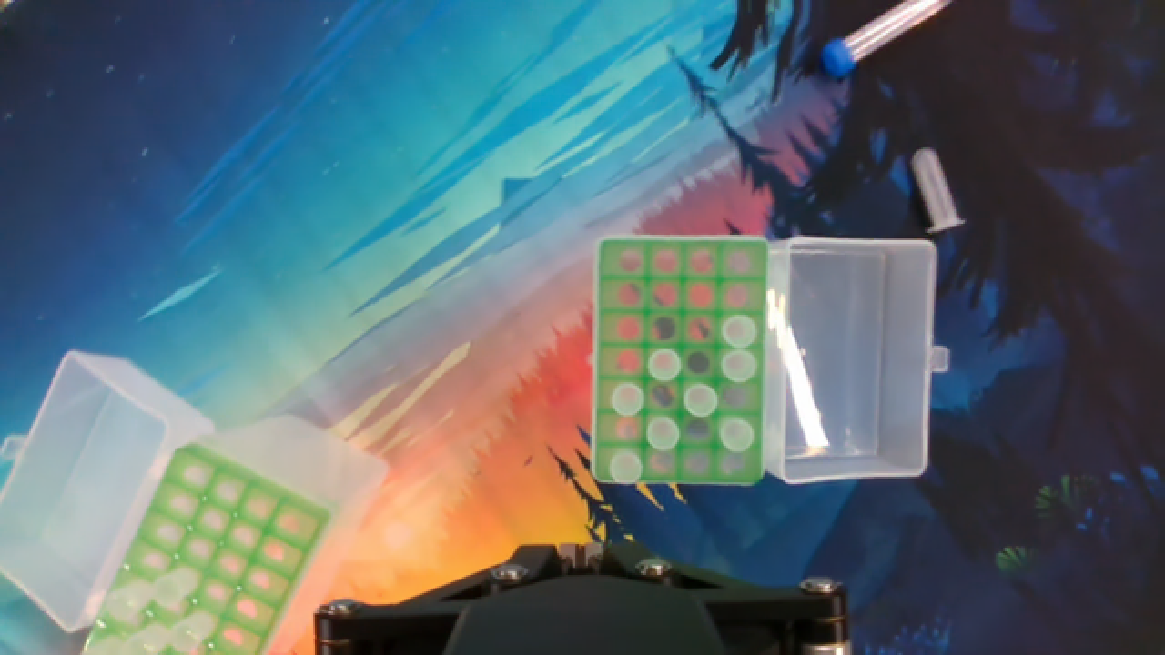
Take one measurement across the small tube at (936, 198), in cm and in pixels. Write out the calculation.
Physical size ≈ 5.3 cm
Edge pixels: (920, 150), (946, 227)
Size in the image = sqrt((946 - 920)^2 + (227 - 150)^2) = 81 px
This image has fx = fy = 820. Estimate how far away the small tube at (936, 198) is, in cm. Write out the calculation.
Distance = focal length * physical size / size in the image = 820 * 5.3 / 81 = 53.7 cm
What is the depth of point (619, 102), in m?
0.54
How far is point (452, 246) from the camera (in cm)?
54.5
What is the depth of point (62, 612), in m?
0.44
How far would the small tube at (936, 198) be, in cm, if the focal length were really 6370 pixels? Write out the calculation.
Distance = focal length * physical size / size in the image = 6370 * 5.3 / 81 = 416.8 cm
